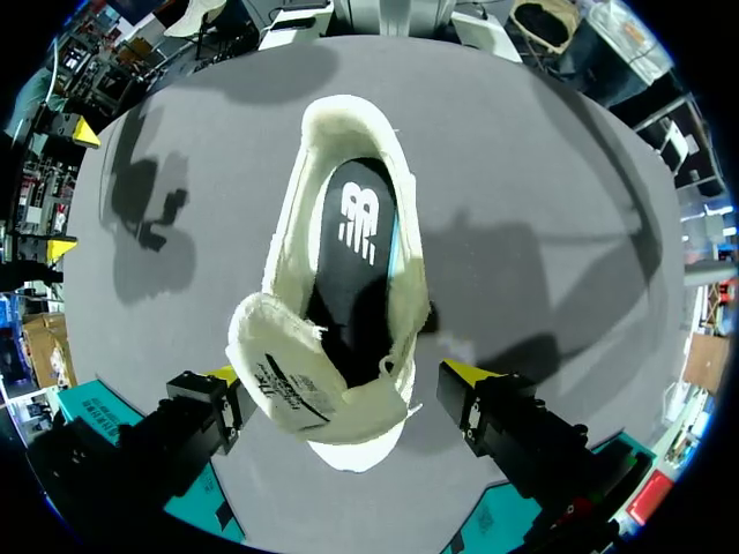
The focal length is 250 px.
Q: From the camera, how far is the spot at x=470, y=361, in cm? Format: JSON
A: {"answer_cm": 21.0}
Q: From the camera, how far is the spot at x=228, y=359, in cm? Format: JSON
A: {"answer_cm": 22.7}
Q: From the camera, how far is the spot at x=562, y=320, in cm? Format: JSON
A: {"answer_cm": 20.2}
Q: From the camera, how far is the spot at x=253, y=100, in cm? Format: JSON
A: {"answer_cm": 22.7}
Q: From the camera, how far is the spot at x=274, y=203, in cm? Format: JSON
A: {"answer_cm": 22.4}
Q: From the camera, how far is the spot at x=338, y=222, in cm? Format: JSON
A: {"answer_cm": 17.5}
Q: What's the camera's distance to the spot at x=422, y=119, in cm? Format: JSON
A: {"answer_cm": 21.3}
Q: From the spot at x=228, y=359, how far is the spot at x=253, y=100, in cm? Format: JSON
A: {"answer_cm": 31.2}
